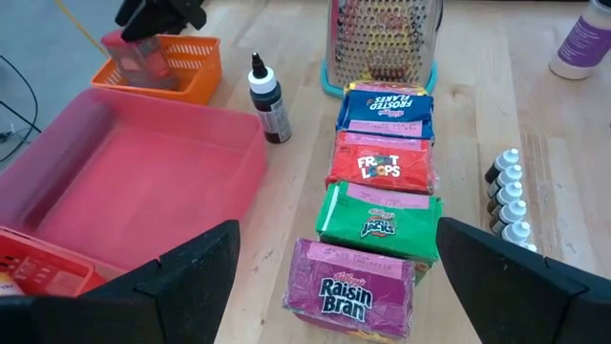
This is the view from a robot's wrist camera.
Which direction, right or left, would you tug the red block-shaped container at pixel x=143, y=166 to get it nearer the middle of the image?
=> right
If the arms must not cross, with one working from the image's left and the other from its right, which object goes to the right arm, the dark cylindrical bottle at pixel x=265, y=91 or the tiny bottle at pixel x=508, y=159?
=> the tiny bottle
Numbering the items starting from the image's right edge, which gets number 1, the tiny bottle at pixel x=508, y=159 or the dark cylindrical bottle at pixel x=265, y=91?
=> the tiny bottle
